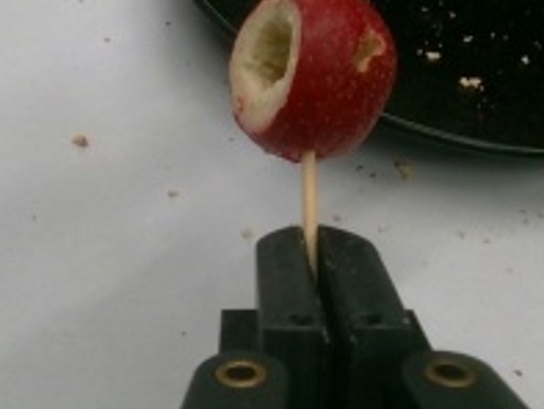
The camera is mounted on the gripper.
camera range to the surface at (67, 402): 0.127 m
camera range to the thin wooden skewer at (307, 194): 0.101 m
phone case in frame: nope
